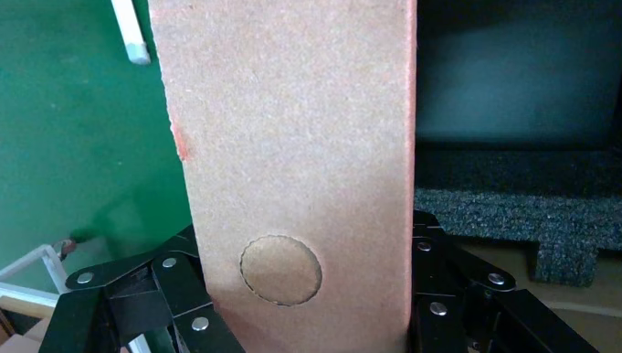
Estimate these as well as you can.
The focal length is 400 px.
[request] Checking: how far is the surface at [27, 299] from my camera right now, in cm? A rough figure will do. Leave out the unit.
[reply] 99
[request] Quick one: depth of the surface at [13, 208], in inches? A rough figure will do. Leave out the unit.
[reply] 52
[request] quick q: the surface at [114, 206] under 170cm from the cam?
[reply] yes
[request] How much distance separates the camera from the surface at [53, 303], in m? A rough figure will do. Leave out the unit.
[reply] 0.97
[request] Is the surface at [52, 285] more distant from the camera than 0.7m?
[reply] yes
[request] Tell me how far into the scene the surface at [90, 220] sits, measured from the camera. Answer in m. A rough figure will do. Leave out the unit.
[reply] 1.21
